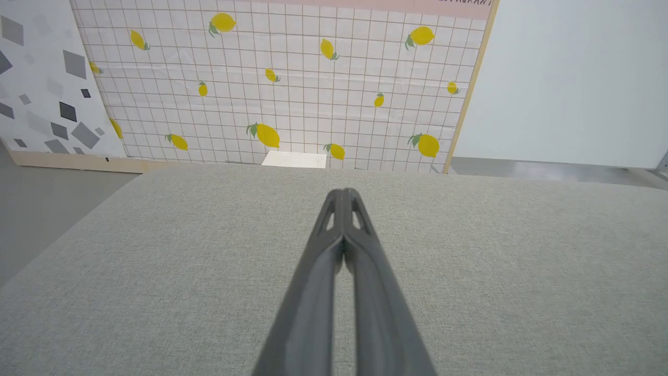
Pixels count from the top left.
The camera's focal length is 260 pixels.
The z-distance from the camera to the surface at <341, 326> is 21.4 cm.
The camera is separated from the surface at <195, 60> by 80.4 cm.
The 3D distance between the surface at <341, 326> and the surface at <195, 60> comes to 88.8 cm.
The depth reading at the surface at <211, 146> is 97.3 cm.
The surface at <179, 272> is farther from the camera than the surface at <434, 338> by 5.3 cm.
